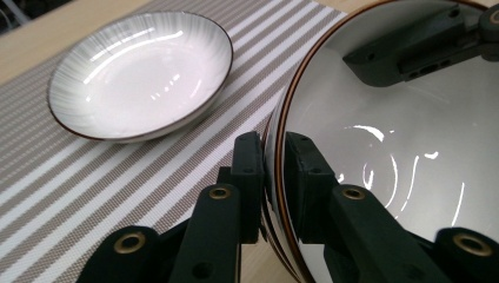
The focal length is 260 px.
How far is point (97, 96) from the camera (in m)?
0.27
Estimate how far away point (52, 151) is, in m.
0.24
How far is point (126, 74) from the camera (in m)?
0.28
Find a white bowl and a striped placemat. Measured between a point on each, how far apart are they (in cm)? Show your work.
White bowl: pixel (138, 79), depth ≈ 27.6 cm
Striped placemat: pixel (84, 188), depth ≈ 21.6 cm
Gap across the image ≈ 10.9 cm
Depth gap = 27.6 − 21.6 = 6.0 cm
Total distance = √(gap across the image² + depth gap²) = √(10.9² + 6.0²) = 12.4 cm
